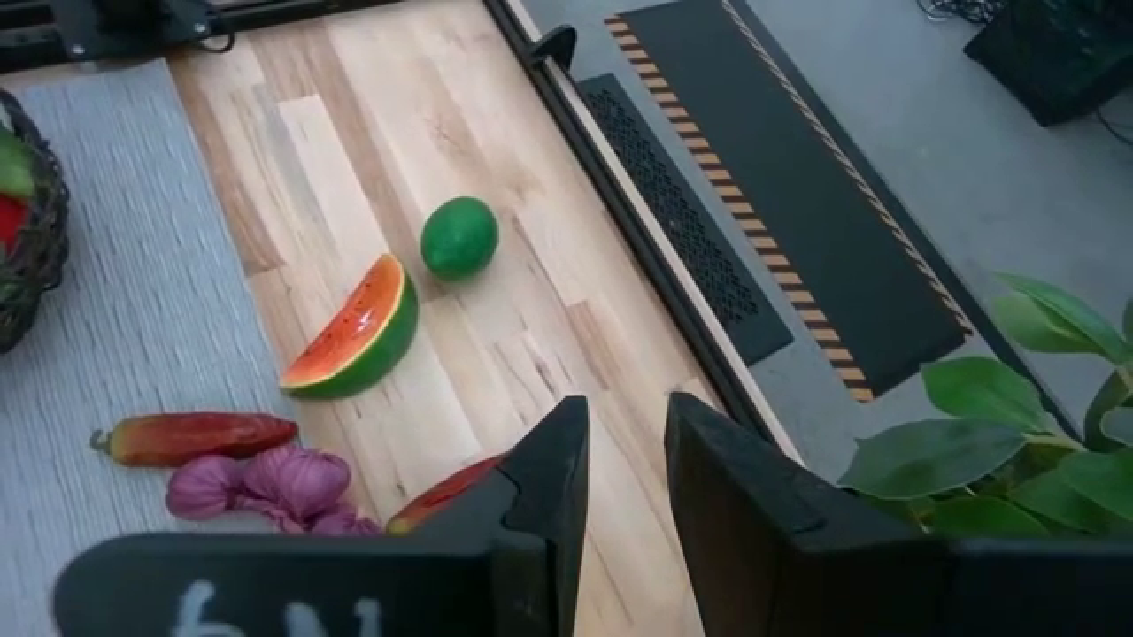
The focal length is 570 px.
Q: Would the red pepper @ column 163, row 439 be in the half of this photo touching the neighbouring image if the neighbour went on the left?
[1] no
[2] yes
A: [2]
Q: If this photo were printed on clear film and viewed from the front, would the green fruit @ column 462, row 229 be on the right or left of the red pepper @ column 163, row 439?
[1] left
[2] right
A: [2]
